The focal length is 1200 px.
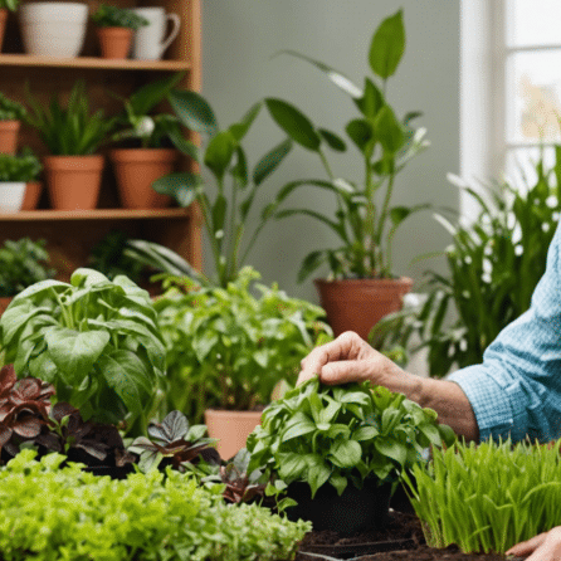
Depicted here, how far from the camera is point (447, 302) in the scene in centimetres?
437

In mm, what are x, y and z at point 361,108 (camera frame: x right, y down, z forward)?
(325, -688, 4786)

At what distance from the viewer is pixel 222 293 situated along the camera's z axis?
274 cm

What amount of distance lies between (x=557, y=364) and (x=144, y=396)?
0.77 m

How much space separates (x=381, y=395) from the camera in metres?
1.51

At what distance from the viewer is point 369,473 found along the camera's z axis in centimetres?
147

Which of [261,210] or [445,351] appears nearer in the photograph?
[445,351]

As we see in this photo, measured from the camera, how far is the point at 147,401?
1.72 metres

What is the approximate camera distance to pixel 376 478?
148 centimetres

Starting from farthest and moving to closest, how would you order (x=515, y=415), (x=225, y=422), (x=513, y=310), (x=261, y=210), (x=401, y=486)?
(x=261, y=210) → (x=513, y=310) → (x=225, y=422) → (x=515, y=415) → (x=401, y=486)

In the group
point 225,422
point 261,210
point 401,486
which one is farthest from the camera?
point 261,210

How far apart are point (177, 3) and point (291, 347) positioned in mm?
2447

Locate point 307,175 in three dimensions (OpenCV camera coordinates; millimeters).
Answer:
(118, -460, 5232)

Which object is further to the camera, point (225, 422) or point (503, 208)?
point (503, 208)

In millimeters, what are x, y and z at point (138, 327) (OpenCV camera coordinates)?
(-199, 66, 1682)

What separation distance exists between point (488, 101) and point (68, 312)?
4007 mm

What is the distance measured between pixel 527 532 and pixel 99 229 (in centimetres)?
373

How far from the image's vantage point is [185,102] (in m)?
4.65

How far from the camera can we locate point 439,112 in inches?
209

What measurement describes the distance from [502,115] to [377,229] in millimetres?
953

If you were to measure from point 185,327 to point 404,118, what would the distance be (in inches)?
105

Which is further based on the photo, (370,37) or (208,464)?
(370,37)

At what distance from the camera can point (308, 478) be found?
4.67 ft
